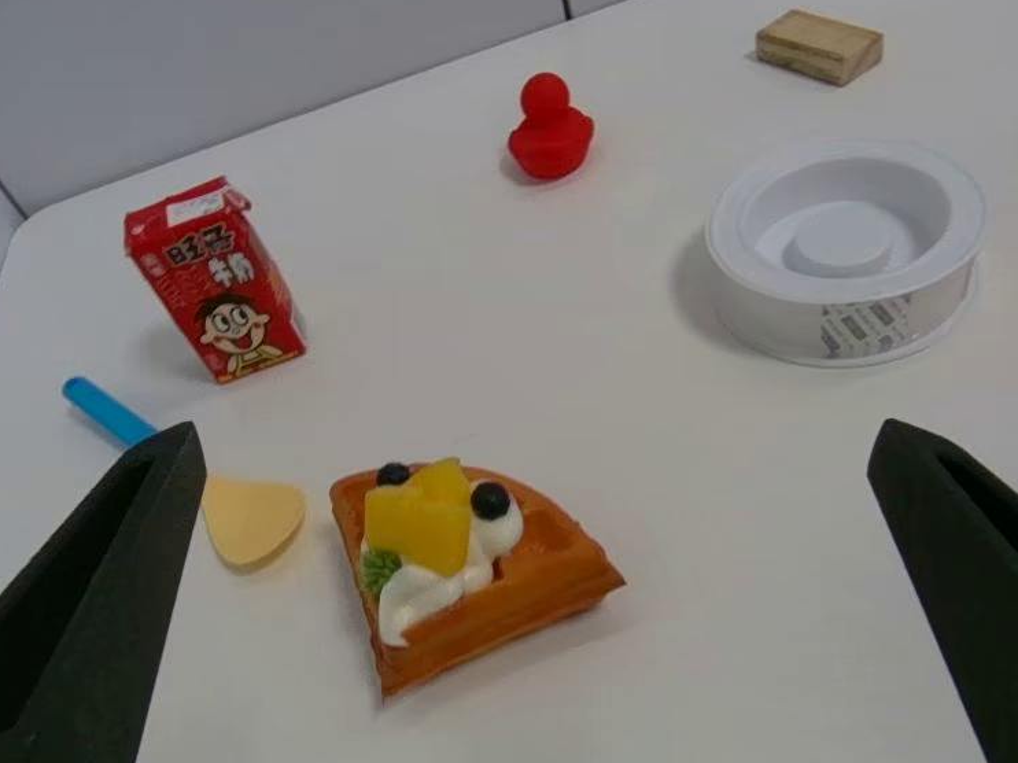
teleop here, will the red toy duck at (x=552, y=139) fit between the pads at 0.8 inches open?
no
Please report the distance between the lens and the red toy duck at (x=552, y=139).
Close to 18.0 inches.
